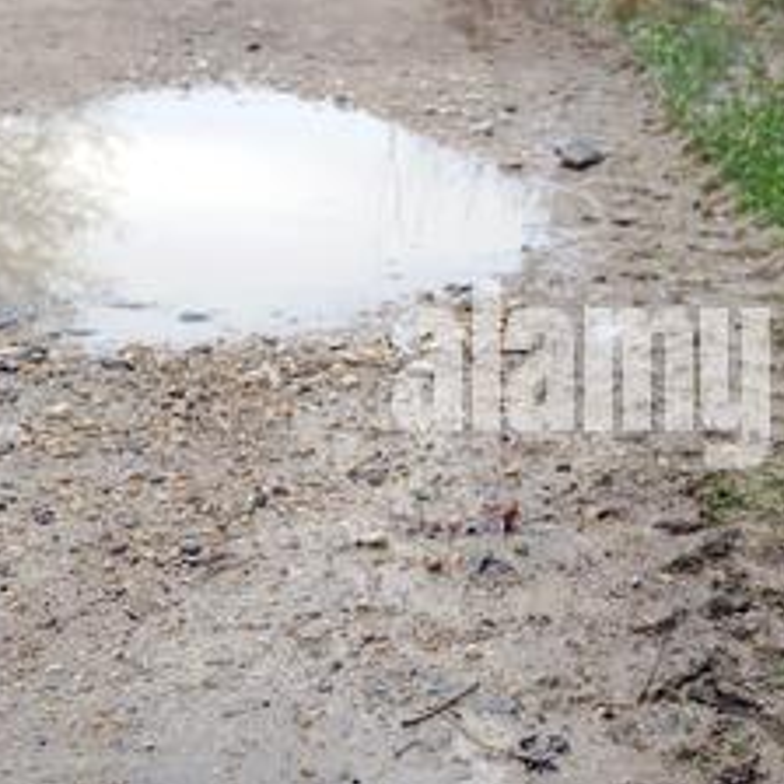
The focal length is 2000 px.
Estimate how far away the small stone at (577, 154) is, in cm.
606.6
